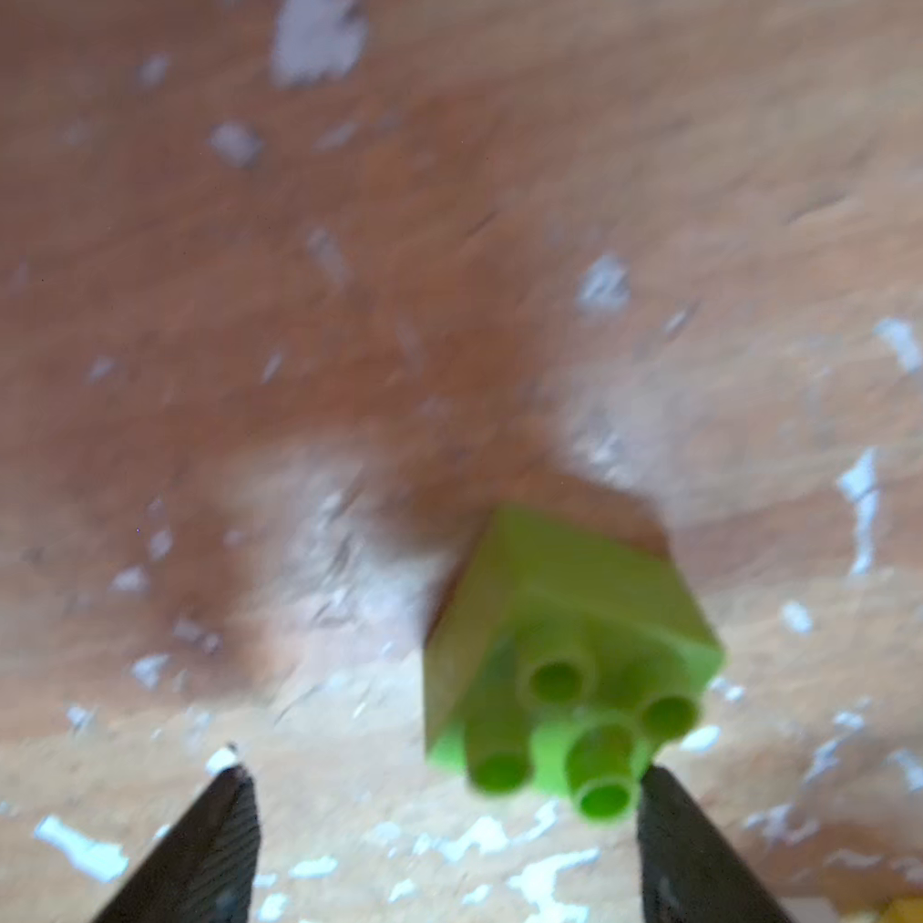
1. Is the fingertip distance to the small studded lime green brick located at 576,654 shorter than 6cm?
Yep.
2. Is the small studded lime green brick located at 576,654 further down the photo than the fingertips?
Nope.
